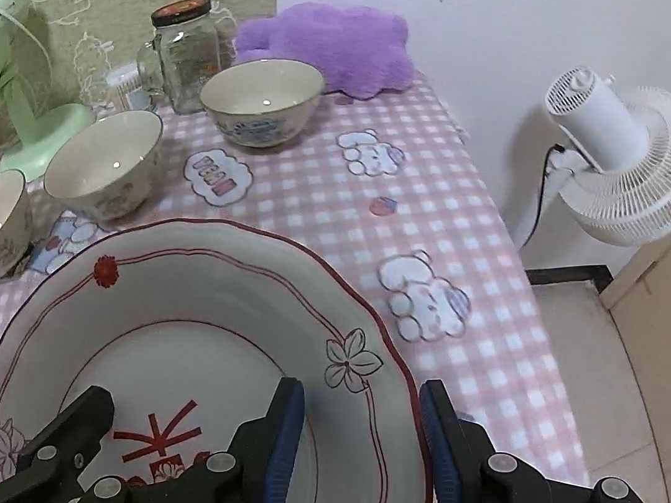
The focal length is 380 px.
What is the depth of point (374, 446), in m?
0.108
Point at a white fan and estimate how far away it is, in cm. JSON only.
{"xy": [630, 179], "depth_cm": 44.1}
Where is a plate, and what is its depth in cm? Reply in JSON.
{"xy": [184, 317], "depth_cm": 14.6}
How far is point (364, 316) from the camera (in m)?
0.123
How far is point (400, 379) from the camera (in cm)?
11.3
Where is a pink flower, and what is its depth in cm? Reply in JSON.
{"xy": [354, 362], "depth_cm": 12.0}
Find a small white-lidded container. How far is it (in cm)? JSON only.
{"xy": [129, 95], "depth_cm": 36.8}
